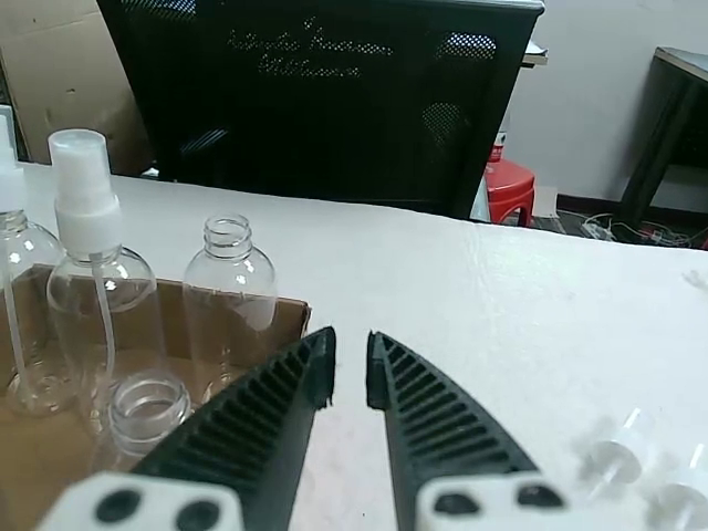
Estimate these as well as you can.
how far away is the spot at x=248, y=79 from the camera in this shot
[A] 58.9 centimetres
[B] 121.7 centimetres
A
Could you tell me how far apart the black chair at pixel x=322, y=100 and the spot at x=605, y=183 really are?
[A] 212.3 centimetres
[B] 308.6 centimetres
A
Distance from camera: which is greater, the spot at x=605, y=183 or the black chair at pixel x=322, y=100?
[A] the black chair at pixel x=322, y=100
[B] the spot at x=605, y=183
B
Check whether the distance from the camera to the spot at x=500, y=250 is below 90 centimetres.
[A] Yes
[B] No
A
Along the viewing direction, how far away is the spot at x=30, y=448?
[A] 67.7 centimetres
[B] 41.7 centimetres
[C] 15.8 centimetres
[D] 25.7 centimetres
D
